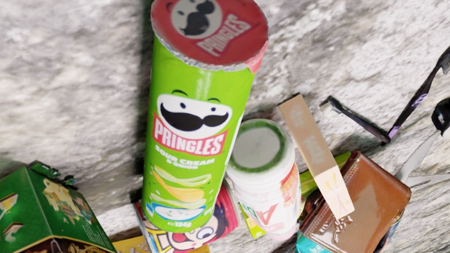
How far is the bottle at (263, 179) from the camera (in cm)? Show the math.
Opposite edges: (271, 120), (270, 238)
True span across the view ≈ 12.4 cm
Span in pixels = √((271 − 270)² + (238 − 120)²) = 118 px
Focal length ≈ 570 px
Depth = focal length × true span / span in pixels = 570 × 12.4 / 118 = 59.9 cm
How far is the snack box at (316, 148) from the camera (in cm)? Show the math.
Opposite edges: (288, 98), (347, 215)
True span across the view ≈ 13.7 cm
Span in pixels = √((347 − 288)² + (215 − 98)²) = 131 px
Depth = focal length × true span / span in pixels = 570 × 13.7 / 131 = 59.6 cm
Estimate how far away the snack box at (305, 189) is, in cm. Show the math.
Opposite edges: (241, 209), (351, 154)
True span across the view ≈ 16.0 cm
Span in pixels = √((351 − 241)² + (209 − 154)²) = 123 px
Depth = focal length × true span / span in pixels = 570 × 16.0 / 123 = 74.1 cm
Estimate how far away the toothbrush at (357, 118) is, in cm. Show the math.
Opposite edges: (323, 101), (388, 143)
True span across the view ≈ 8.8 cm
Span in pixels = √((388 − 323)² + (143 − 101)²) = 77 px
Depth = focal length × true span / span in pixels = 570 × 8.8 / 77 = 65.1 cm
